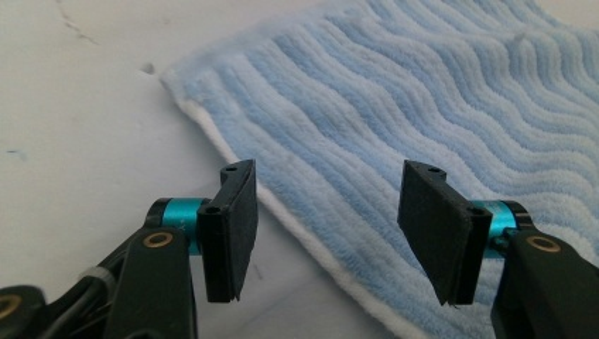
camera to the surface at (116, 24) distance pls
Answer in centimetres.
14.8 centimetres.
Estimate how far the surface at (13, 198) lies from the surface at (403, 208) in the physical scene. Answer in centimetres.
13.2 centimetres.
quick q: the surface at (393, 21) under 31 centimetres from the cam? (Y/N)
Y.
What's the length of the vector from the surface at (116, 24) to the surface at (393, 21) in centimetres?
15.3 centimetres.
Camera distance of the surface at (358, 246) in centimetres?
11.7 centimetres.
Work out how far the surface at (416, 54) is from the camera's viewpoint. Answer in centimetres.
17.3 centimetres.
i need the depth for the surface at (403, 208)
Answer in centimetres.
10.5 centimetres.
